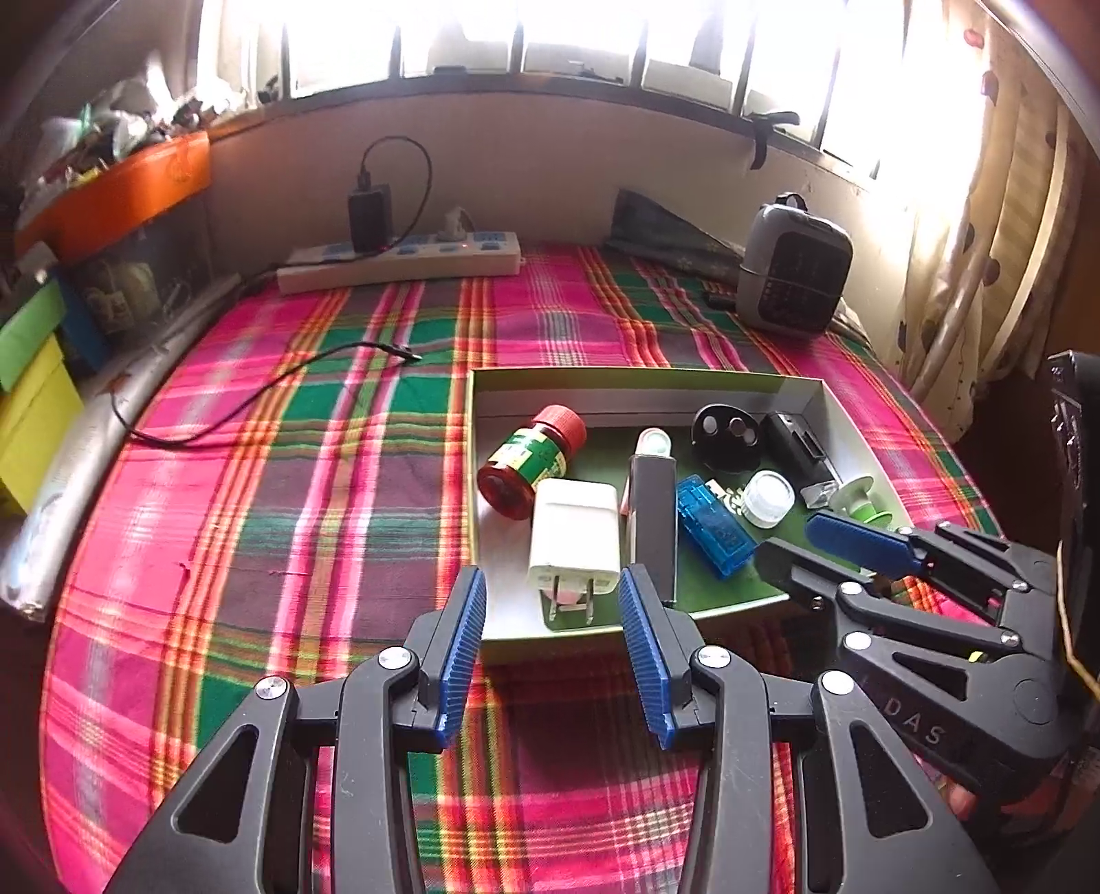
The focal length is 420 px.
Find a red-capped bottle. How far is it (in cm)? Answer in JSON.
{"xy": [536, 451], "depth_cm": 18.8}
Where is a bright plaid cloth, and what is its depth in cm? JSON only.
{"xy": [288, 547], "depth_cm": 17.7}
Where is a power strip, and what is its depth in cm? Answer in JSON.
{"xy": [482, 252], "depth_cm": 37.4}
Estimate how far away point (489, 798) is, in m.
0.119
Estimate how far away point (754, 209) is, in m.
0.445
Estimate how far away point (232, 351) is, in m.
0.283
